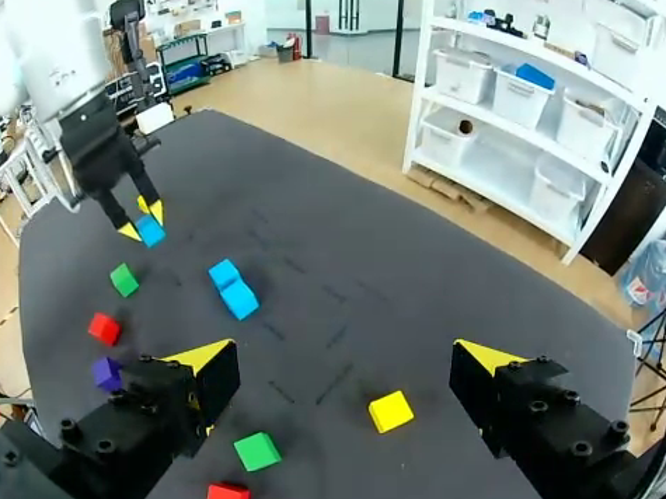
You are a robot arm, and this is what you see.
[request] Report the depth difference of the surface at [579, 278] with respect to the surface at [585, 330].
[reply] The gap is 87.1cm.
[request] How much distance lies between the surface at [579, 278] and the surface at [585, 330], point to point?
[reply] They're about 128.6cm apart.
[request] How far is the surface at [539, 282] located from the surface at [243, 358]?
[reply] About 40.6cm apart.
